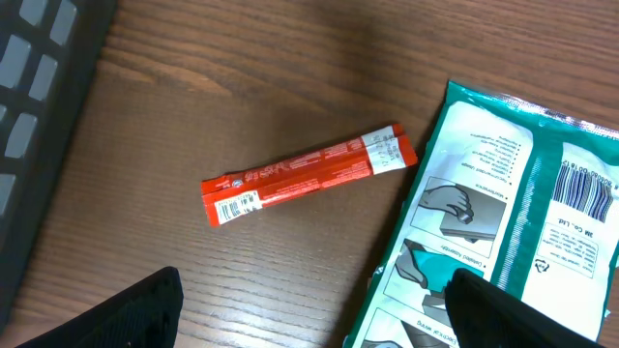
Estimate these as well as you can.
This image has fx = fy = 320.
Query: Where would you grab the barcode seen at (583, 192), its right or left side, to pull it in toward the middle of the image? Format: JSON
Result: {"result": "left"}
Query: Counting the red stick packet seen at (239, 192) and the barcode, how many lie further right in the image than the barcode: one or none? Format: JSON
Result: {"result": "none"}
